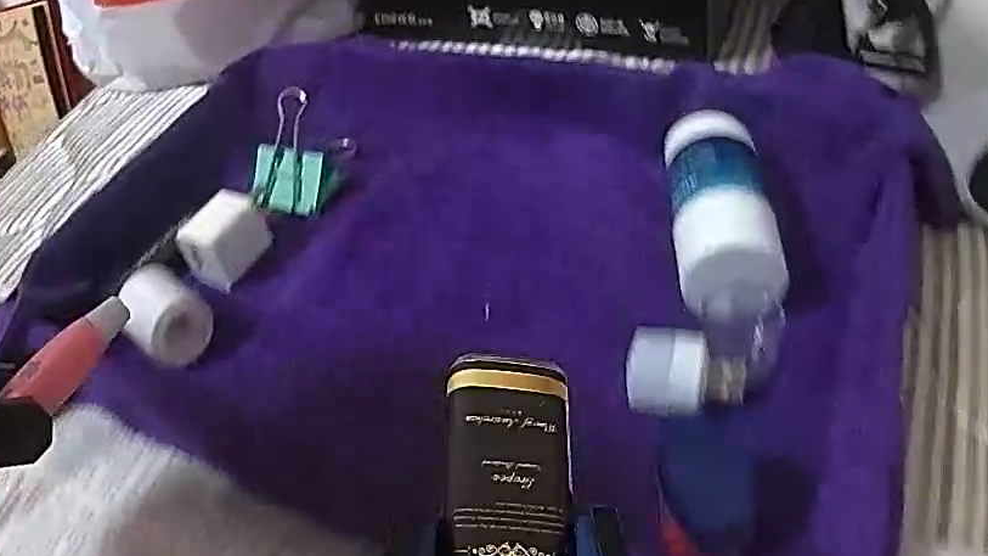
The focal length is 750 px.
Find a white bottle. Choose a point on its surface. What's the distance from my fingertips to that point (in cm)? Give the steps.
Where the fingertips would meet: at (513, 545), depth: about 12.9 cm
White bottle: at (723, 222), depth: about 23.0 cm
Ahead = object depth - fingertip depth = 23.0 - 12.9 = 10.1 cm
Right of the fingertips: about 6.8 cm
Down from the fingertips: about -7.4 cm
Total distance = sqrt(ahead^2 + right^2 + down^2) = sqrt(10.1^2 + 6.8^2 + (-7.4)^2) = 14.2 cm
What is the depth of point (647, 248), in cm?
27.5
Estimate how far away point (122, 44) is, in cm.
41.4
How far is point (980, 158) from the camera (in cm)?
23.4
